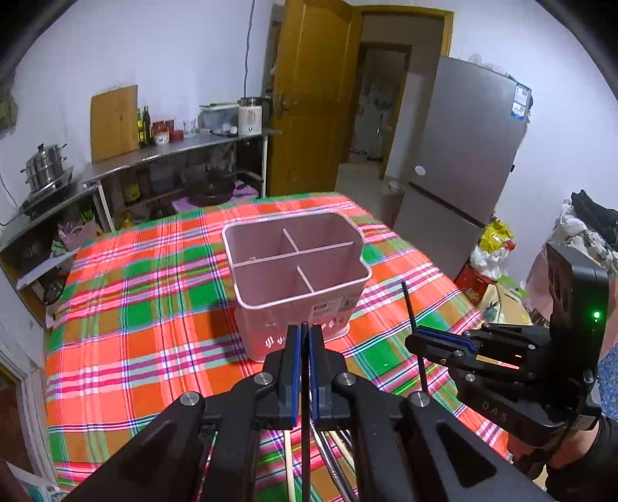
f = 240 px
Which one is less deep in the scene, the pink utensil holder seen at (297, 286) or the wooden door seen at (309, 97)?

the pink utensil holder

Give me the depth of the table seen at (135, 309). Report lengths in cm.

around 29.2 centimetres

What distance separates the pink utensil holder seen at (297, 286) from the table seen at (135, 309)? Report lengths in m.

around 0.257 metres

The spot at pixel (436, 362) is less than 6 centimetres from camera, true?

no

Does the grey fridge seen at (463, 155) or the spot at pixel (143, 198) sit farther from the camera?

the spot at pixel (143, 198)

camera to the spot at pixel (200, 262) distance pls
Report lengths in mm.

around 379 millimetres

